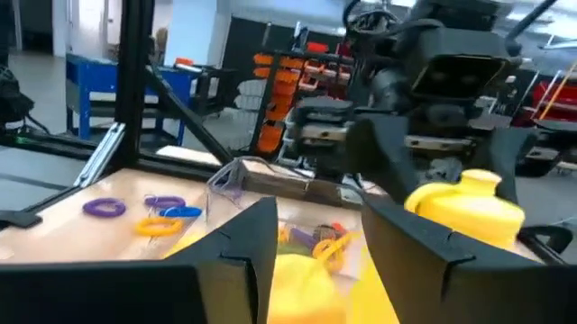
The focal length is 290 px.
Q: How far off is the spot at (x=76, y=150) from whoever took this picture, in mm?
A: 550 mm
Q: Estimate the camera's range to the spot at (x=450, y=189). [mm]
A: 144 mm
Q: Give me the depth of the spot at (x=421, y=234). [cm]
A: 7.0 cm
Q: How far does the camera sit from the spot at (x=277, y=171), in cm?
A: 53.4 cm
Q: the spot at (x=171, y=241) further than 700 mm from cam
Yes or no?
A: no
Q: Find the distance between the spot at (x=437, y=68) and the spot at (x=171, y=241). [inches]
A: 14.6 in
